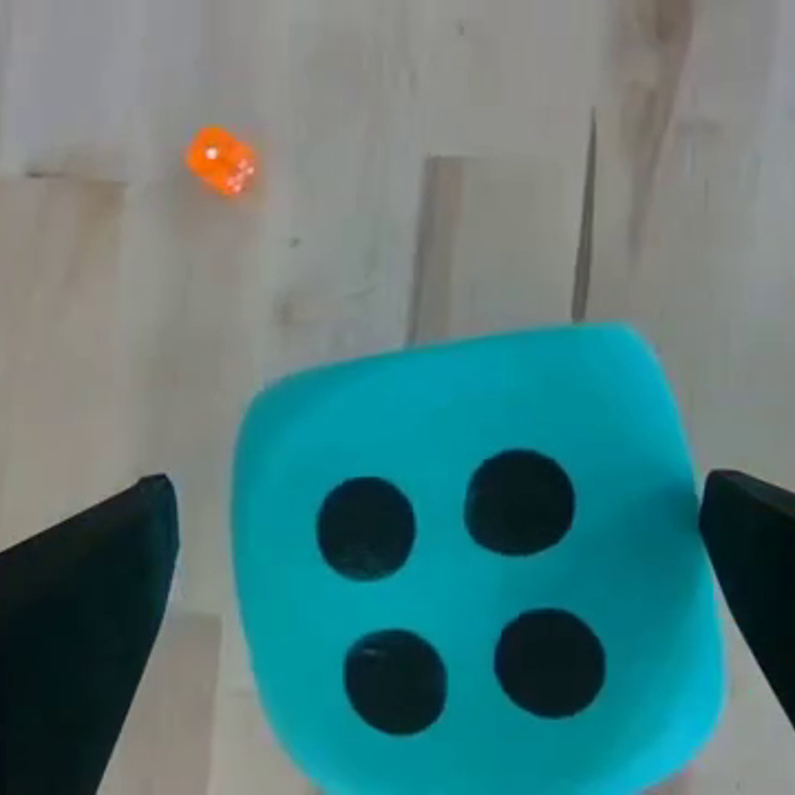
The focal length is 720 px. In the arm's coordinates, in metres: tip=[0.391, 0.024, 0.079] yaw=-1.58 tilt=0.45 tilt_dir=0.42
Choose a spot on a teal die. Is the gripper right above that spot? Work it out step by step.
Teal die: pixel (471, 564)
Where the gripper would land: (466, 513)
Error right in the picture ≈ 0.001 m
Error up in the picture ≈ -0.008 m
Picture right, in the arm's axes = (cos(yaw), sin(yaw)) = (cos(-1.58), sin(-1.58)) = (-0.009, -1.000)
Picture up, in the arm's axes = (-sin(yaw), cos(yaw)) = (1.000, -0.009)
Move = error right × picture right + error up × picture up = 0.001 × (-0.009, -1.000) + (-0.008) × (1.000, -0.009) = (-0.008, -0.001) m
Target = tip + move = (0.391, 0.024) + (-0.008, -0.001) = (0.383, 0.023) m
Distance to move = √((-0.008)² + (-0.001)²) = 0.008 m
Lined up (within 0.02 m)? 0.008 < 0.02, so yes
